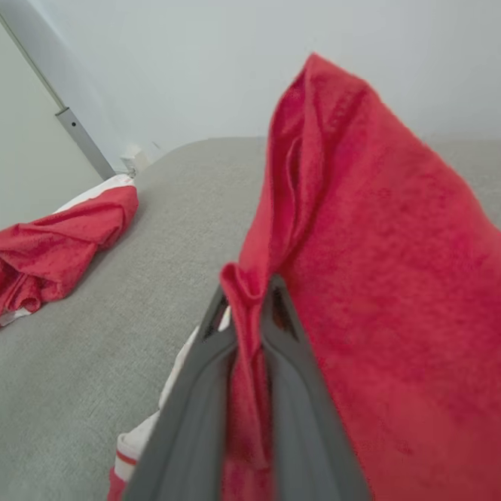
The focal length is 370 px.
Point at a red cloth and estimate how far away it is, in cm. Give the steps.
Location: (30, 262)
Endpoints: (28, 223), (59, 298)
Size in the image = √((59 − 28)² + (298 − 223)²) = 81 px
True size ≈ 8.1 cm
Distance from the camera = focal length × true size ÷ size in the image = 370 × 8.1 ÷ 81 = 37.0 cm
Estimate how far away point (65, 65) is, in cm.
109.9
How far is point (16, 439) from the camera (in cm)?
26.2
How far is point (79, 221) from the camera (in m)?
0.375
